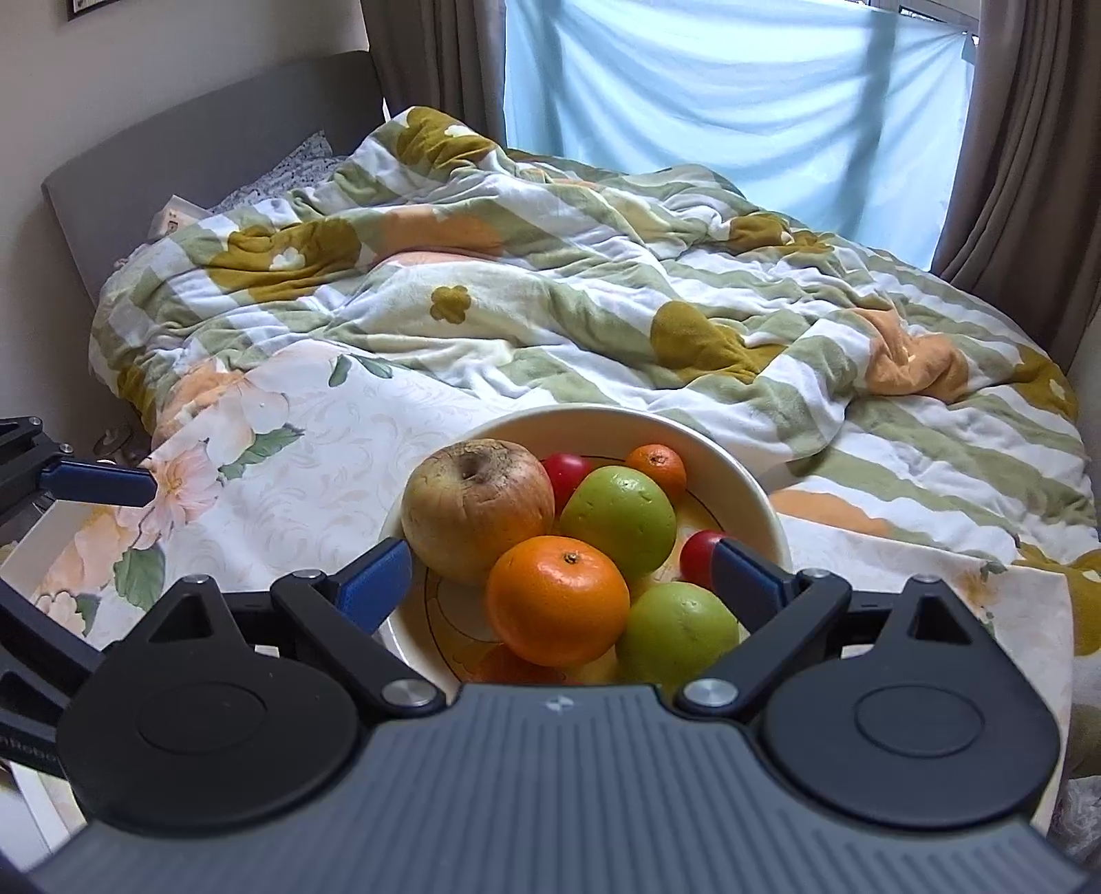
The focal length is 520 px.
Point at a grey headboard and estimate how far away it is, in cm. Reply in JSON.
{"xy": [172, 172], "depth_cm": 84.4}
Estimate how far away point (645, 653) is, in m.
0.18
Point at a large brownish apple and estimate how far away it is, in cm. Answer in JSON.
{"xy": [476, 509], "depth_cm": 20.6}
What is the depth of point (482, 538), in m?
0.20
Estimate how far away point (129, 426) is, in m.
0.92
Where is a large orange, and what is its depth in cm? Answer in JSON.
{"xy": [557, 600], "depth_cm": 17.6}
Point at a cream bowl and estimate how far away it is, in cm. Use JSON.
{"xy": [729, 487], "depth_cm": 25.9}
